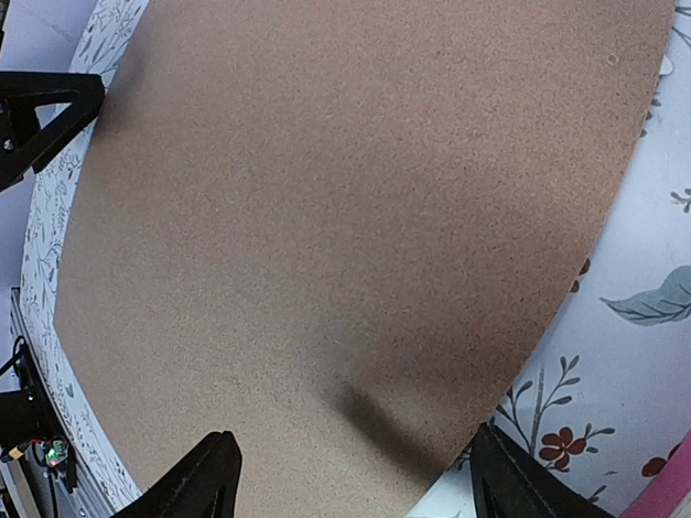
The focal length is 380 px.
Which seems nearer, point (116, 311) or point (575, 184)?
point (575, 184)

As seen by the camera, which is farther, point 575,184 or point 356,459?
point 356,459

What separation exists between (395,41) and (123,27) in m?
0.27

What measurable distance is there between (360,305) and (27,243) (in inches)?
18.43

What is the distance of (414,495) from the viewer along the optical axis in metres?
0.10

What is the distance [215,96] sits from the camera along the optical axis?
0.16 metres

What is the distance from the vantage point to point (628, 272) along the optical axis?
7.7cm

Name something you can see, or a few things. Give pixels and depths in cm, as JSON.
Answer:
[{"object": "board", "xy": [346, 217], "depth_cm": 11.9}]

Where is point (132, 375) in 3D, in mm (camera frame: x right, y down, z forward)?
(-124, 68, 189)

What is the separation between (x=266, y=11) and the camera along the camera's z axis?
14.5 cm

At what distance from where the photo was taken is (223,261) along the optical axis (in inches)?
5.81

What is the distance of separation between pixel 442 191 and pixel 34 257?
0.44 metres

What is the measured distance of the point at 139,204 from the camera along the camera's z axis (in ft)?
0.61

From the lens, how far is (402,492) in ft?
0.35

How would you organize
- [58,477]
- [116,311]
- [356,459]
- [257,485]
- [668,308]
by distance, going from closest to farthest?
[668,308], [356,459], [257,485], [116,311], [58,477]

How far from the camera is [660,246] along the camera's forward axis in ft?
0.24

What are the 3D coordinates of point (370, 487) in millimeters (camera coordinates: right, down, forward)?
(8, 77, 111)

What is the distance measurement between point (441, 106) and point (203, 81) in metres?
0.12
